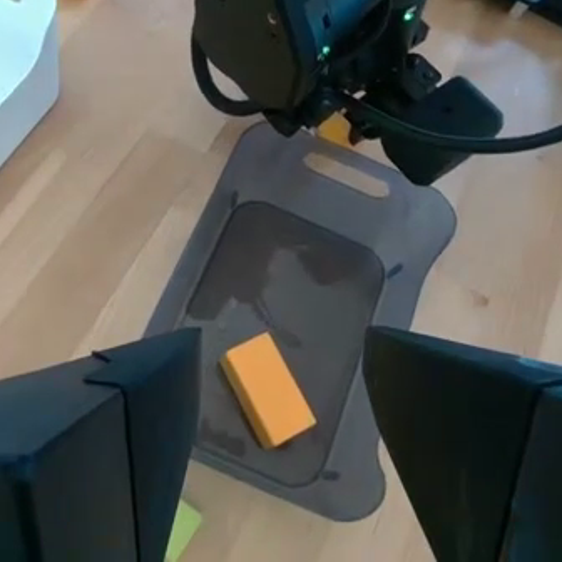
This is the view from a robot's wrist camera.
The orange block near (266, 388) is approximately 34 millimeters in width.
Looking through the camera, the green block near (191, 526) is about 300 millimeters away.
The maximum extent of the orange block near (266, 388) is roughly 61 millimeters.
Seen from the camera, the orange block near (266, 388) lies at a depth of 319 millimeters.
The distance from the green block near (191, 526) to the orange block near (266, 388) is 86 millimeters.
